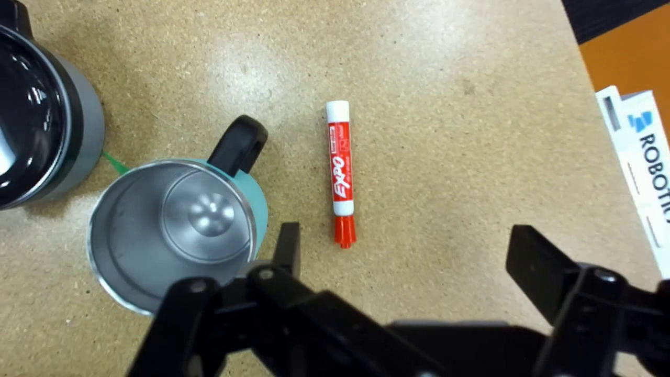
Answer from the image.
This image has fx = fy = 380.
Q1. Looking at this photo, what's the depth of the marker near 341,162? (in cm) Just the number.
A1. 31.0

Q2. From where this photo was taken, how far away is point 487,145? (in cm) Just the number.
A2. 33.8

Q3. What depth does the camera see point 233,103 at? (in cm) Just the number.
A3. 31.4

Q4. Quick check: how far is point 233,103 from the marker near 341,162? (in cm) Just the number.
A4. 10.1

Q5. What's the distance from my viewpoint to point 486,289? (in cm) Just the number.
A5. 34.9

